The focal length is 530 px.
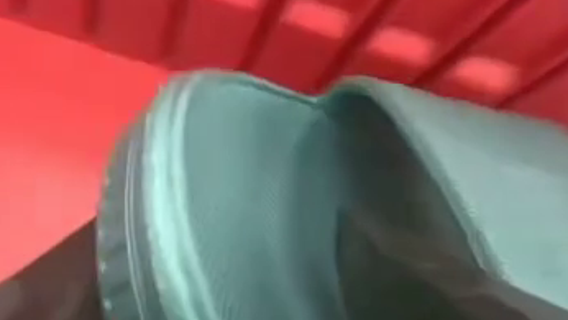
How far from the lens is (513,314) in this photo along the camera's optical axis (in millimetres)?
70

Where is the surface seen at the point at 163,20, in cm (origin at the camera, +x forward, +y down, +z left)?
(18.0, -4.9, 4.2)

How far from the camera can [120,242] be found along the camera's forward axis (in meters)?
0.080

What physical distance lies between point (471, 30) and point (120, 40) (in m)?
0.120

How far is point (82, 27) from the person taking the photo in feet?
0.624

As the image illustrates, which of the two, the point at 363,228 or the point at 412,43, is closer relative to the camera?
the point at 363,228

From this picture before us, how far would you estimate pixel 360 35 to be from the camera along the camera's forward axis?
0.174 metres

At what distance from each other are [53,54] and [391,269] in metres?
0.162

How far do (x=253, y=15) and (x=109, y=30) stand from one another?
0.195 feet

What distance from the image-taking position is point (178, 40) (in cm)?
18.8

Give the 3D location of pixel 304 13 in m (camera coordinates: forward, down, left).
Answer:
(0.167, -0.046, -0.006)

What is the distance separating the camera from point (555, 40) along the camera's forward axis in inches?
6.48

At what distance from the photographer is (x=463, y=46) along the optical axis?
174 mm

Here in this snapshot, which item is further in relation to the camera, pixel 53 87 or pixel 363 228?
pixel 53 87

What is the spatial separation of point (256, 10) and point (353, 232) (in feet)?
0.305

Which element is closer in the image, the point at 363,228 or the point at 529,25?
the point at 363,228

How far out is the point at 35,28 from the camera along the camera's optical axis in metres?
0.195

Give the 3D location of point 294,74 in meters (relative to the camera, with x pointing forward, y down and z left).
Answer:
(0.196, -0.031, -0.003)

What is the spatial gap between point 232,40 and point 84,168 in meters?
0.071

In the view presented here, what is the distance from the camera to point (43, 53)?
194 millimetres
